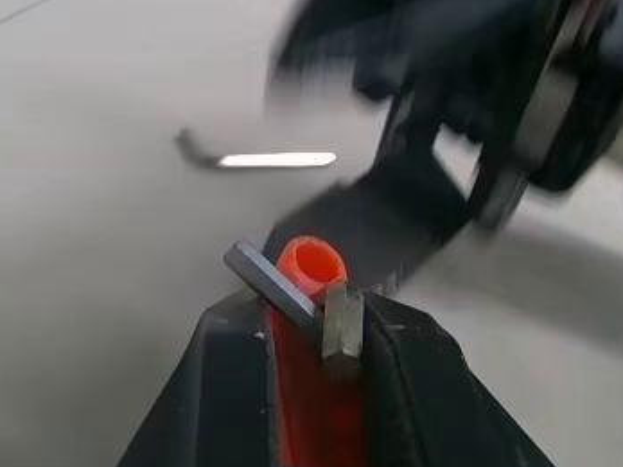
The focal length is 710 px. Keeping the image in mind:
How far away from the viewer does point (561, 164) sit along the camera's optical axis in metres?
0.157

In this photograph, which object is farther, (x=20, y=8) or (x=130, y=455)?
(x=20, y=8)

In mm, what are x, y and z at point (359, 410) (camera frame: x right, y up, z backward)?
(6, -21, -84)

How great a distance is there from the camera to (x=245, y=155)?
1.049 ft

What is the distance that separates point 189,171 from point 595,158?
7.07 inches

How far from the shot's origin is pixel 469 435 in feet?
0.217

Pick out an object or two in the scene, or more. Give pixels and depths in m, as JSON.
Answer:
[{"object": "loose hex key", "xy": [259, 158], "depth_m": 0.322}, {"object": "hex key holder", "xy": [315, 437], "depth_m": 0.084}]

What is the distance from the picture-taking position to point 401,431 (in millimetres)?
67

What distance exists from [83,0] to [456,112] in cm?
30.4

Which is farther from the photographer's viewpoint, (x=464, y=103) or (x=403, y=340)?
(x=464, y=103)

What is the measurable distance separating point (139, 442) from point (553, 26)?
0.387 ft

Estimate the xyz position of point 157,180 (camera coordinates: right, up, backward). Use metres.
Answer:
(-0.063, 0.022, -0.286)

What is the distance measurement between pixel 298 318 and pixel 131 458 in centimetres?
3.1

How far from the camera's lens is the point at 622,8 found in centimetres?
15.2

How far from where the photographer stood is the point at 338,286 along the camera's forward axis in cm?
9.5

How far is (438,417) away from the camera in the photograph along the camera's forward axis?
0.221 ft

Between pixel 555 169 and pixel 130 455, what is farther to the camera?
pixel 555 169

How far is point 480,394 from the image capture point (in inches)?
2.86
